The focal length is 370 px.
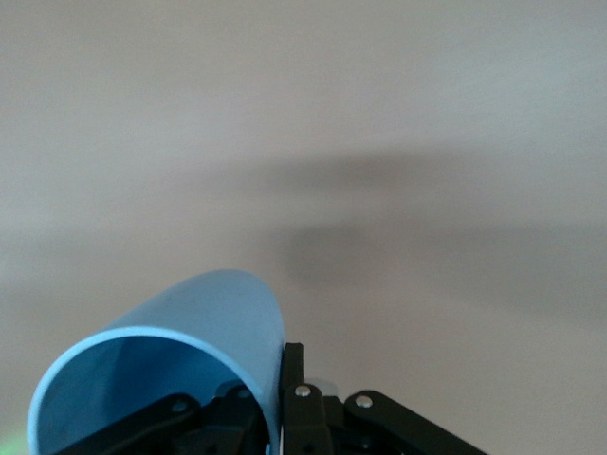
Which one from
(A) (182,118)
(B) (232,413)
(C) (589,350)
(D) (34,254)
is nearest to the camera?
(B) (232,413)

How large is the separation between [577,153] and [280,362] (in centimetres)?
24.8

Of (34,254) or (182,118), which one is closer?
(182,118)

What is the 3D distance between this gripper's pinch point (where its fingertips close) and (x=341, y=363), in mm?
207

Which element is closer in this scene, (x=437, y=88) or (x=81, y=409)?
(x=81, y=409)

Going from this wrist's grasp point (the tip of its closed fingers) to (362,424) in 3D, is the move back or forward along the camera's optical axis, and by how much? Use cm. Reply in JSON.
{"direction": "back", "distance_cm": 6.1}

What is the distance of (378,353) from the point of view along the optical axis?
33.8 cm

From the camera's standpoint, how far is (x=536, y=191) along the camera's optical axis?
26.6cm

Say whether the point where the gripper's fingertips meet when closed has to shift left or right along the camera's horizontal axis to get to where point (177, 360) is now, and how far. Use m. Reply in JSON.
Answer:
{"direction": "left", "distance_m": 0.053}

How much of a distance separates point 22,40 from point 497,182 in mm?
491

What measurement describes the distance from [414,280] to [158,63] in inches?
12.24

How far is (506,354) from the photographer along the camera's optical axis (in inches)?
11.78

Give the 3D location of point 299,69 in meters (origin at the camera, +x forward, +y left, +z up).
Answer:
(0.302, 0.006, 0.132)

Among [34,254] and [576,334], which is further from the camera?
[34,254]

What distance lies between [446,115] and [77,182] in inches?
15.37

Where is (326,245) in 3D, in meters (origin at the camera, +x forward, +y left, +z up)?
(0.332, -0.019, -0.015)

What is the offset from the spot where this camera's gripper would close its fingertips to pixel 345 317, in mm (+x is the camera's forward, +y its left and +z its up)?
(177, -48, -22)

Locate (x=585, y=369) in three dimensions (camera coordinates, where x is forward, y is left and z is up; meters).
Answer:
(0.282, -0.217, -0.109)

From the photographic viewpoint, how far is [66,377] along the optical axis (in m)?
0.12

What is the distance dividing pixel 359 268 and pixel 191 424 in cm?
23.6

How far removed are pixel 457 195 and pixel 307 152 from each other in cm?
12.7

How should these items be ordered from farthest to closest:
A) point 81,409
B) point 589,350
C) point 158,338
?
point 589,350 > point 158,338 > point 81,409

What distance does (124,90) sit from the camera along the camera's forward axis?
370mm

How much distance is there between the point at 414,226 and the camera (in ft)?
0.99

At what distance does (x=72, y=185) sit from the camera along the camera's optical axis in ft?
1.36

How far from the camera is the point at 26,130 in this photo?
1.370ft

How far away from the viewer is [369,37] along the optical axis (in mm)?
277
